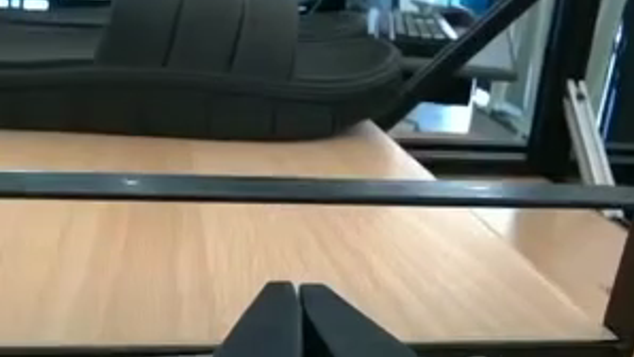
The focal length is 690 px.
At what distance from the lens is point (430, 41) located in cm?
104.1

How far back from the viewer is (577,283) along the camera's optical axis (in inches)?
21.61

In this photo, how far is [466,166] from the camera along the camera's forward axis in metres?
0.776

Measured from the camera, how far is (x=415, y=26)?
1.166 meters

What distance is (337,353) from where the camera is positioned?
0.081m

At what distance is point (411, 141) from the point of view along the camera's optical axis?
800 millimetres

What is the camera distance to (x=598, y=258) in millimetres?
599

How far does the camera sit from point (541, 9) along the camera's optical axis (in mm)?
803

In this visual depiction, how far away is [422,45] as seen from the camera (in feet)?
3.413

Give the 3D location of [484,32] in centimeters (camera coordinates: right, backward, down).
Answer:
(16.9, -73.5, -15.0)

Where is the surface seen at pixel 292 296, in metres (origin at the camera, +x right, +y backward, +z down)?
(-0.004, -0.098, 0.017)
